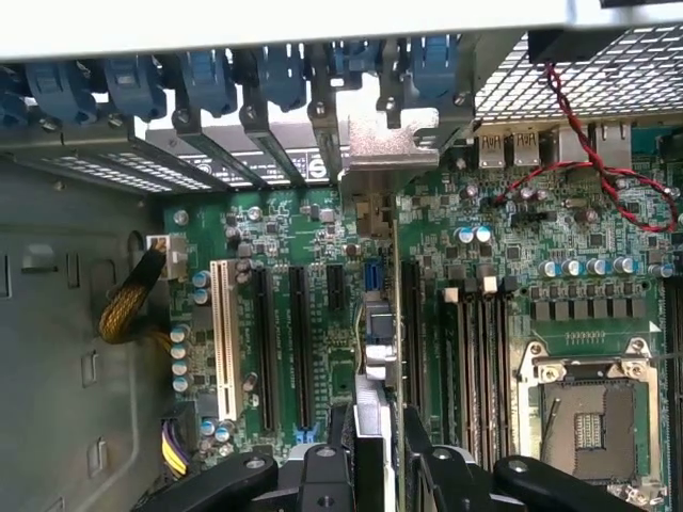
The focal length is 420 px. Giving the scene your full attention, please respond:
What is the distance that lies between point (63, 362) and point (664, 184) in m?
0.30

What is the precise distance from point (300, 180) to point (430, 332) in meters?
0.11

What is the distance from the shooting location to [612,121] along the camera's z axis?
199mm

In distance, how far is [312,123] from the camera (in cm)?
12.6

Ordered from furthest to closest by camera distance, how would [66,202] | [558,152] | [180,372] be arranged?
[180,372] > [558,152] > [66,202]

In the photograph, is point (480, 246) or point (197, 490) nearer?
point (197, 490)

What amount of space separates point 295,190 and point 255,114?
0.11 metres

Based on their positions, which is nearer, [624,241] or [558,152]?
[558,152]

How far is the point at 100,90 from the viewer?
12.1 centimetres

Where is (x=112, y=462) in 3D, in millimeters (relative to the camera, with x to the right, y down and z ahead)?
(-105, 92, 190)

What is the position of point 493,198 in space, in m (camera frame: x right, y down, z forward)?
(0.078, -0.032, 0.214)

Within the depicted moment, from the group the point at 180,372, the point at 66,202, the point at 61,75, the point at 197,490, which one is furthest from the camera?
the point at 180,372

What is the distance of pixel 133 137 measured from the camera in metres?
0.13

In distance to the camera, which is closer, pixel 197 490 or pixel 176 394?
pixel 197 490

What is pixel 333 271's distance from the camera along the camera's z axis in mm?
227

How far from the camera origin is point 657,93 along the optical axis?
169 mm

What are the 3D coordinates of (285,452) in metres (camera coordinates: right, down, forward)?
(-0.031, 0.109, 0.238)

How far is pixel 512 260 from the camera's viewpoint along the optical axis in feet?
0.76

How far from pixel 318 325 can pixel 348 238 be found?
0.170 ft

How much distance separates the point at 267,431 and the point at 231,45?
0.690ft

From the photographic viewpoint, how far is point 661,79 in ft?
0.51

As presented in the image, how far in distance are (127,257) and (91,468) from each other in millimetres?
97

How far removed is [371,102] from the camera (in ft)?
0.40
